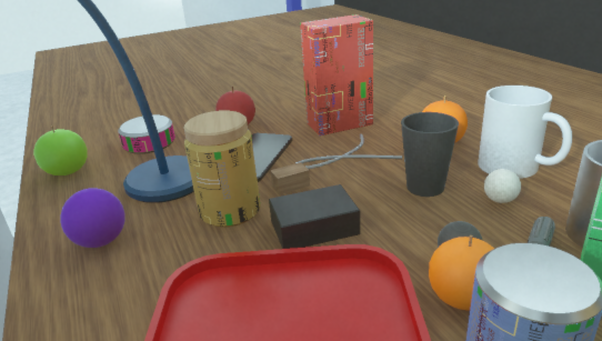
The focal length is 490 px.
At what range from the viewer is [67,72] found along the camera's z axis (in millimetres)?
1242

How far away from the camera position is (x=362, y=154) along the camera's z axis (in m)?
0.702

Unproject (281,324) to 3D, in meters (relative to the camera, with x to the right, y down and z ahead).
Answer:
(-0.017, 0.135, 0.423)

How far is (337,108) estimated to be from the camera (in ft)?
2.531

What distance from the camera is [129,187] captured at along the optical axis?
640mm

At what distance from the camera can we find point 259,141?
76.1 centimetres

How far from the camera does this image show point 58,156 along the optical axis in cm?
68.5

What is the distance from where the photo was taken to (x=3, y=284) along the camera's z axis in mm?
1422

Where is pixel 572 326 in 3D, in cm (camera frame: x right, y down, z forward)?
(15.3, 8.8, 27.2)

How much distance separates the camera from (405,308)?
1.412 feet

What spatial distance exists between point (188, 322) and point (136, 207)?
0.240 m

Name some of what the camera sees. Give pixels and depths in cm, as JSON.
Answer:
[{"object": "can", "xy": [534, 322], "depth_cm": 27.5}, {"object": "block", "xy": [290, 178], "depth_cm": 62.5}]
